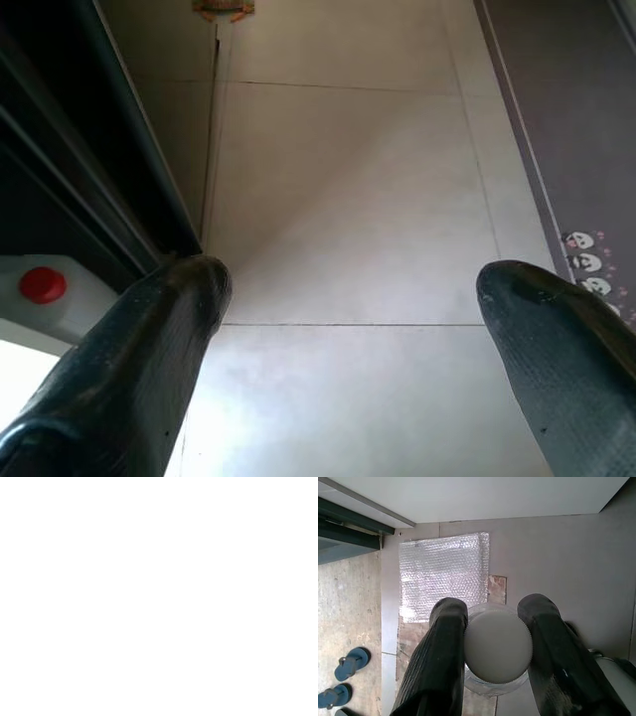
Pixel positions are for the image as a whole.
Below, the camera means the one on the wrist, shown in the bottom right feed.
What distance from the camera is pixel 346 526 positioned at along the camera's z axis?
644 millimetres

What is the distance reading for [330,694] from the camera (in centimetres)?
93.9

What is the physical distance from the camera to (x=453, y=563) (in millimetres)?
683

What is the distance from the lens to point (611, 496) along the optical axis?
1.498ft

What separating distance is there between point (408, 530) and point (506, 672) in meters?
0.76

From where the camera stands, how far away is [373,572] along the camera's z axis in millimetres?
854

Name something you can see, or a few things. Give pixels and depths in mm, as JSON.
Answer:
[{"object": "sliding door track", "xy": [348, 524], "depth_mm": 638}, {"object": "tiled floor", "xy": [557, 561], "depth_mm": 600}, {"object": "ribbed grey lid", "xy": [498, 646], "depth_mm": 76}]

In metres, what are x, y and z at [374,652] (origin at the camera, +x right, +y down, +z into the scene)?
(-0.455, 0.251, 0.876)

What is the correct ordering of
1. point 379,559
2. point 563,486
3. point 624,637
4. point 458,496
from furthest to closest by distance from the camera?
point 379,559 → point 624,637 → point 458,496 → point 563,486

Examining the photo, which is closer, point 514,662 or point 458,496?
point 514,662

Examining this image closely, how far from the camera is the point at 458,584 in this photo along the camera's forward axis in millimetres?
683

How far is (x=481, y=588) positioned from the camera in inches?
26.11

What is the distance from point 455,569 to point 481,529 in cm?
15.6

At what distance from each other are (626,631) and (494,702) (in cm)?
46.2

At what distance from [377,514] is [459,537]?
252 mm

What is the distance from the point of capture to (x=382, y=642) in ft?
2.65

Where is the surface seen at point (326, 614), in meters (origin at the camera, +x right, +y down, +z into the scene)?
(-0.724, 0.092, 0.952)

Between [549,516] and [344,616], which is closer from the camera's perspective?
[549,516]
